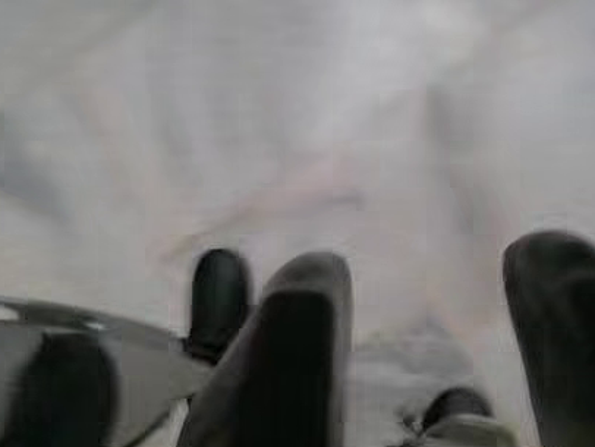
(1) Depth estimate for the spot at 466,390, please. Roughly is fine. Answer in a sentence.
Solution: From the look of it, the spot at 466,390 is 60 cm from the camera.
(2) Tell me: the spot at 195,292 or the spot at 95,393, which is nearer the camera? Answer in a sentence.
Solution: Looking at the spot at 195,292 and the spot at 95,393, the camera sits closer to the spot at 95,393.
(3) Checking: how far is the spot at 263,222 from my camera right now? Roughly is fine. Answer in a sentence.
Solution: From the lens, the spot at 263,222 is about 67 cm away.
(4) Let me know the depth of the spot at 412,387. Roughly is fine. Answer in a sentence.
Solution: The depth of the spot at 412,387 is 61 cm.
